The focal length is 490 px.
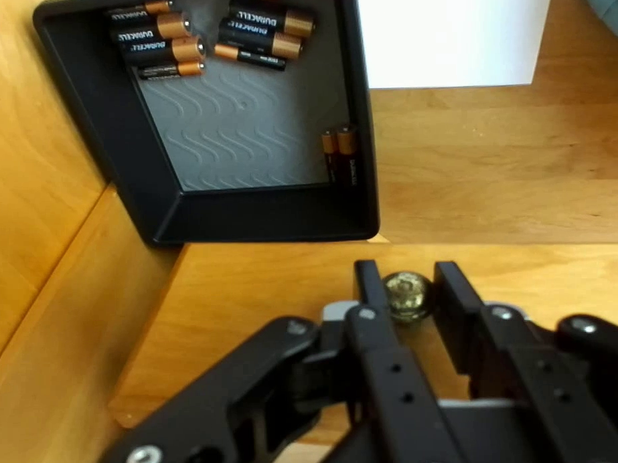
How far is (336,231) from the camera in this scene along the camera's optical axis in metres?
0.334

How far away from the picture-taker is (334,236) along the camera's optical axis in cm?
33.4

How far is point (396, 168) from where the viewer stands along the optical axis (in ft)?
1.204

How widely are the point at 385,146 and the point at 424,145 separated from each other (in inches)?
1.10

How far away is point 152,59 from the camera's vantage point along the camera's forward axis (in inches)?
11.83

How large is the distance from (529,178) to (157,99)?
26.8 cm

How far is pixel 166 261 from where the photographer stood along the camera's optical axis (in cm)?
38.9

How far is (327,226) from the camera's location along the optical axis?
33.9 centimetres

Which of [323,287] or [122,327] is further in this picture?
[122,327]

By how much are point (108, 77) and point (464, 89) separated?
0.725ft

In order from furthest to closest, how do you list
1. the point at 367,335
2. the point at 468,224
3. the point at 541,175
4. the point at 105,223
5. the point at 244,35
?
the point at 468,224 > the point at 541,175 > the point at 105,223 > the point at 244,35 > the point at 367,335

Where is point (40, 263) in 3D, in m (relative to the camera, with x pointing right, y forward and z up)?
(-0.153, 0.283, -0.018)

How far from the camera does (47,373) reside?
27.5 cm

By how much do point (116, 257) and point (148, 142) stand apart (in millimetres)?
82

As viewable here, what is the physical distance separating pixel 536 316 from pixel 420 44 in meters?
0.189

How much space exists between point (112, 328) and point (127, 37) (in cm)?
18.4

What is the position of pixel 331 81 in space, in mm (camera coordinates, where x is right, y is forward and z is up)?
(14, 304, 93)

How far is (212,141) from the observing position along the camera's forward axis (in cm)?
34.8

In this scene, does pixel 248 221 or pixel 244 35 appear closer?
pixel 244 35

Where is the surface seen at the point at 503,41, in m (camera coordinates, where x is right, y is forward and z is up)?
(0.112, 0.282, 0.110)

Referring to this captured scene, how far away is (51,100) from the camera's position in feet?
0.949

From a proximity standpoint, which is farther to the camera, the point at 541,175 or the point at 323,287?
the point at 541,175

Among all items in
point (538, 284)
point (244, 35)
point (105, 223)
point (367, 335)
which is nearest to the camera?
point (367, 335)
